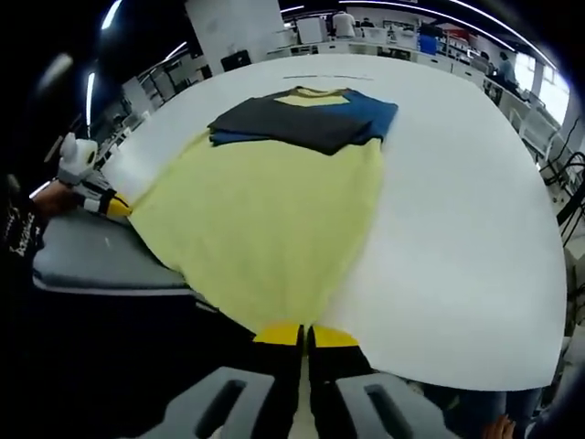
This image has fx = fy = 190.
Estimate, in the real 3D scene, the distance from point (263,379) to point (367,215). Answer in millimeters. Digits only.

143

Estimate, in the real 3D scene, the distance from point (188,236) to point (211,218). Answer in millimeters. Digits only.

34

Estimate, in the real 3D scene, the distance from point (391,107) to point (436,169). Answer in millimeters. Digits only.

158

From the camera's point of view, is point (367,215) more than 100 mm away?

yes

